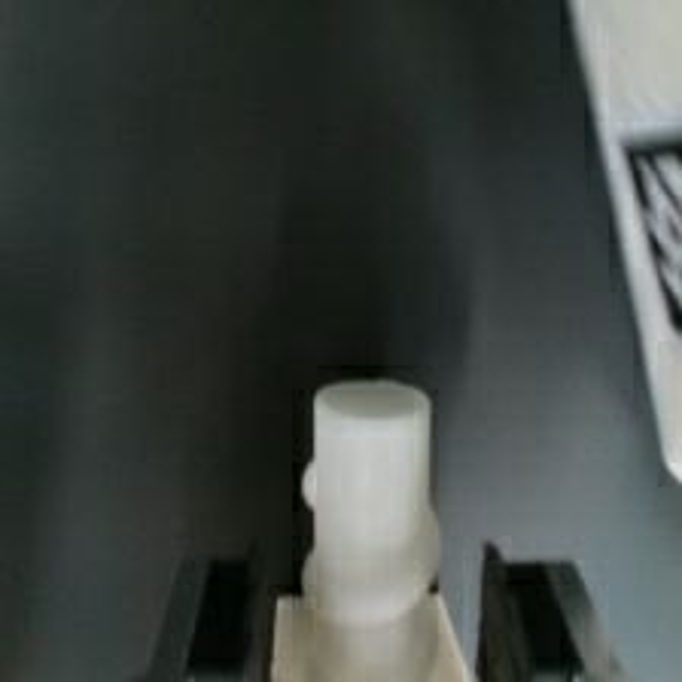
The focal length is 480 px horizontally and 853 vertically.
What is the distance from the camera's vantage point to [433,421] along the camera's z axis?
0.103m

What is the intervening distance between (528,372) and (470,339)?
0.013 meters

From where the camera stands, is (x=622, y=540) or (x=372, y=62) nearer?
(x=372, y=62)

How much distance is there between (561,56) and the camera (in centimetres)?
9.1

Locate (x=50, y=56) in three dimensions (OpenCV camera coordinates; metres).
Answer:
(-0.052, -0.028, 0.084)

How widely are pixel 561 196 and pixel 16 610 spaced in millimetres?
126

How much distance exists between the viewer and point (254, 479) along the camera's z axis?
10.3cm

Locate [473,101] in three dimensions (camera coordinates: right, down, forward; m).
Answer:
(0.024, -0.025, 0.091)

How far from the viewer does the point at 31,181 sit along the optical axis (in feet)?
0.289

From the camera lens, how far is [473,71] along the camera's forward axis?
90mm

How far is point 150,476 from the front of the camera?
0.331 ft

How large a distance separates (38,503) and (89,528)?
0.011 meters

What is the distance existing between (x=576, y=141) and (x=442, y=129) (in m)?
0.027

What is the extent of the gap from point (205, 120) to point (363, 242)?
0.106 feet

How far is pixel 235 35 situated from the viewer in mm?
86

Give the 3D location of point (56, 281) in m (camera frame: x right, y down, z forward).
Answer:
(-0.055, -0.006, 0.092)

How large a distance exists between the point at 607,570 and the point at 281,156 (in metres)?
0.090

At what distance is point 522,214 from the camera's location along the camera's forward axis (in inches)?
3.77

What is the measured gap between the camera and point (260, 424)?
10.1 cm
